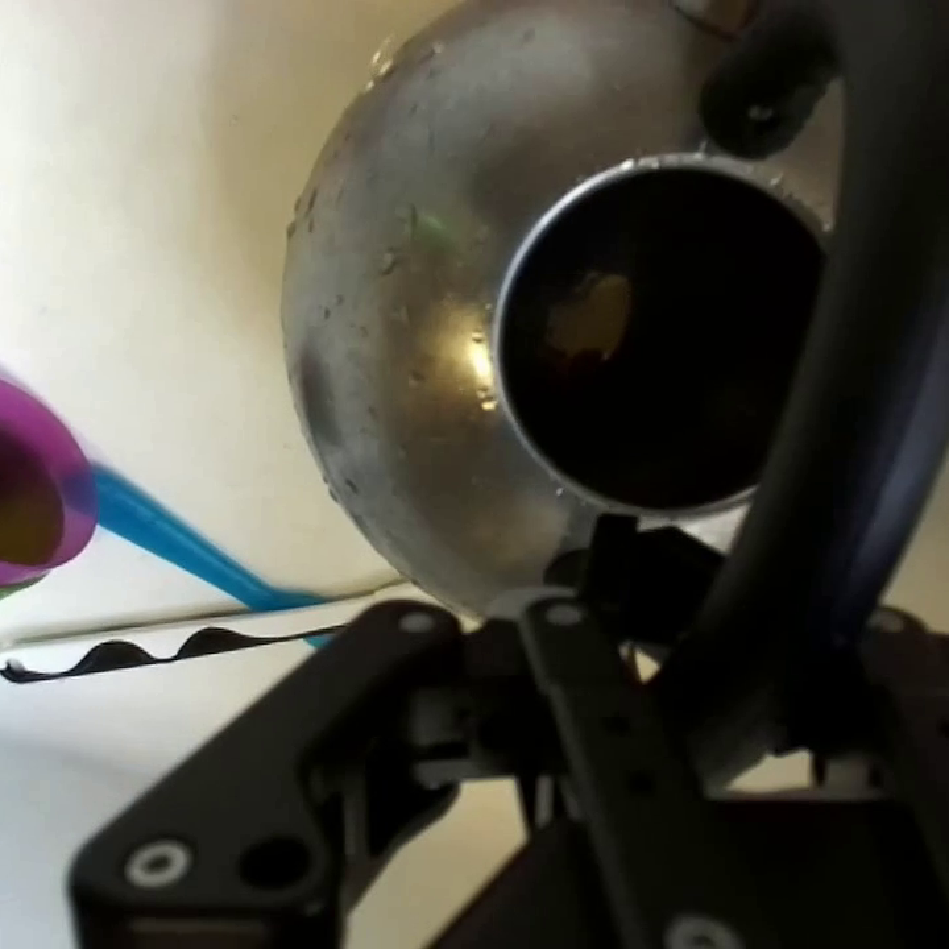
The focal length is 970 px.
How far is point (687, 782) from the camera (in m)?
0.089
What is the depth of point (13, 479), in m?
0.362
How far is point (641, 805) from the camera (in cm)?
8.4
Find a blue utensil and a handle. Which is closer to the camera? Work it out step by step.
Blue utensil: at (174, 542), depth ≈ 39.0 cm
Handle: at (906, 303), depth ≈ 10.0 cm
Compare the depths: 10.0 < 39.0
Answer: handle
